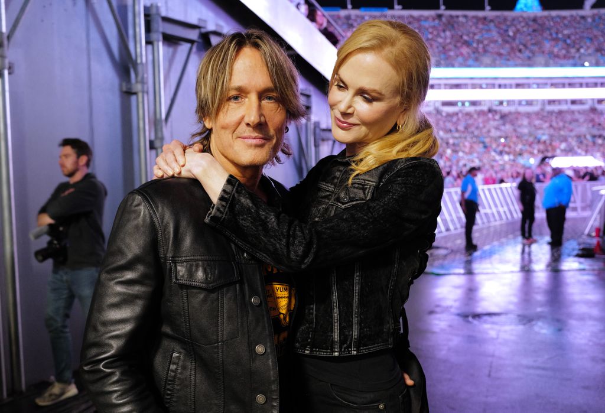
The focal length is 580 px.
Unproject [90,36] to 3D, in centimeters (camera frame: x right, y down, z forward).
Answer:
(-186, -149, 506)

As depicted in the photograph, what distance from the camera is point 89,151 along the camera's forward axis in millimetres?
4516

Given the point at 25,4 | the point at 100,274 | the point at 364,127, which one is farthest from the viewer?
the point at 25,4

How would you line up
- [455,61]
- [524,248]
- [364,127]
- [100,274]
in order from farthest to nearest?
[455,61] → [524,248] → [364,127] → [100,274]

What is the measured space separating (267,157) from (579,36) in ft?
111

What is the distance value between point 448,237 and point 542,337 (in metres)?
9.66

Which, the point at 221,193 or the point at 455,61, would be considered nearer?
the point at 221,193

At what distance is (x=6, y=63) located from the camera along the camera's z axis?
4.11 metres

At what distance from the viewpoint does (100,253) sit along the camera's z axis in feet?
14.7

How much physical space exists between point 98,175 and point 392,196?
430 cm

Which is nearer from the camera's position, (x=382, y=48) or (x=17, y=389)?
(x=382, y=48)

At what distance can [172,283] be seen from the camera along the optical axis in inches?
50.3

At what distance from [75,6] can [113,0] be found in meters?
0.43

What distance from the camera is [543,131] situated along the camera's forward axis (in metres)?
29.2

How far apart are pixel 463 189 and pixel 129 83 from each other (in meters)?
8.90

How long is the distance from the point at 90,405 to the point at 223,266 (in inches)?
135

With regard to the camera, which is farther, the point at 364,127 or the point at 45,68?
the point at 45,68

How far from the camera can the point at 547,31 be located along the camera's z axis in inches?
1213

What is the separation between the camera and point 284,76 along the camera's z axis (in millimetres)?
1476

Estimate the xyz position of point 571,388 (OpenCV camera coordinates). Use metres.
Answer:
(2.07, 1.40, 4.47)

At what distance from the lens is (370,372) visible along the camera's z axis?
59.5 inches

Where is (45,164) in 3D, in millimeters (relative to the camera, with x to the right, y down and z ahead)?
(-2049, -334, 4609)

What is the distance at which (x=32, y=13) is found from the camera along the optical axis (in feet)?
14.6
